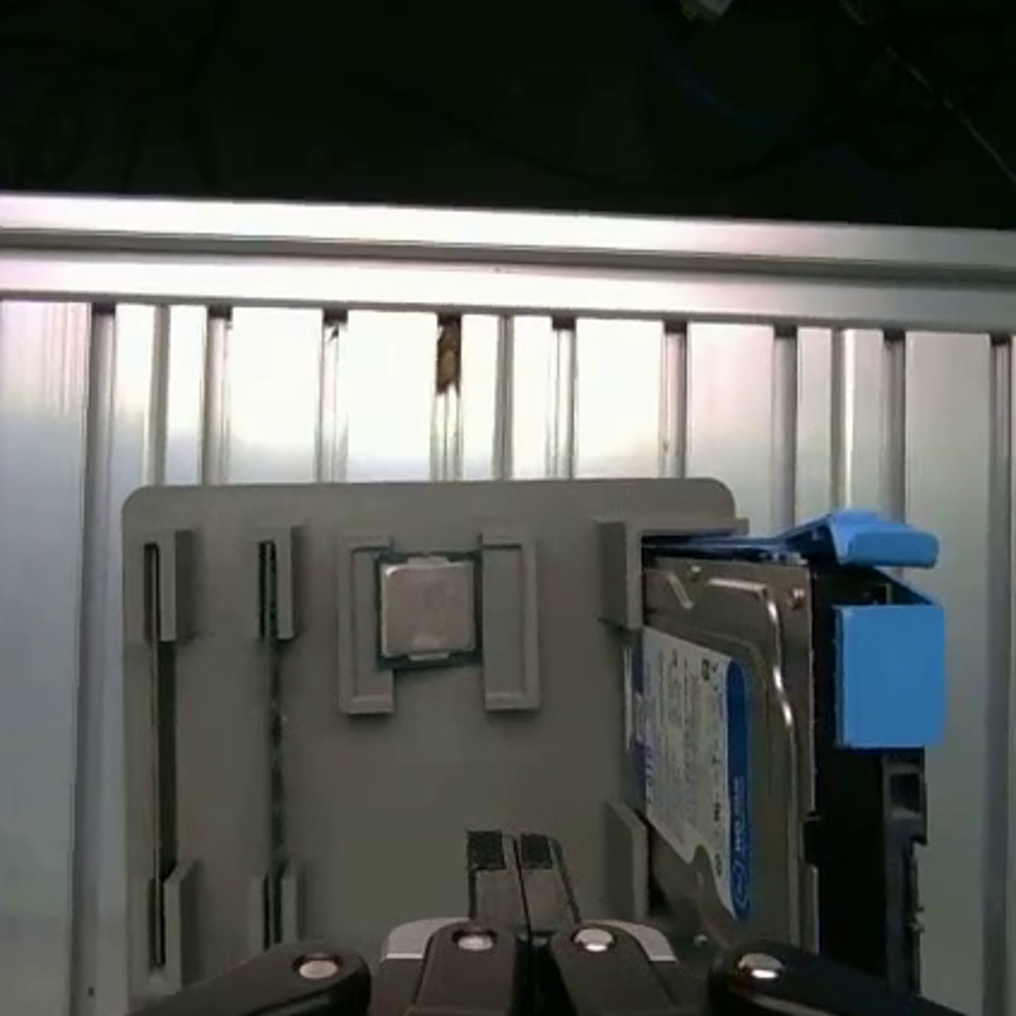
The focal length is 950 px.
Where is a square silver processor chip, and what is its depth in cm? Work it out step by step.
Location: (428, 620)
Edges: (428, 556), (428, 661)
Apparent size = 661 − 556 = 105 px
Actual size ≈ 3.5 cm
Distance from the camera = focal length × actual size ÷ apparent size = 950 × 3.5 ÷ 105 = 31.7 cm
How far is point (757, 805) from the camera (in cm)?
19.9
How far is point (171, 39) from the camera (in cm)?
115.5
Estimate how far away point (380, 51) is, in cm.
116.1
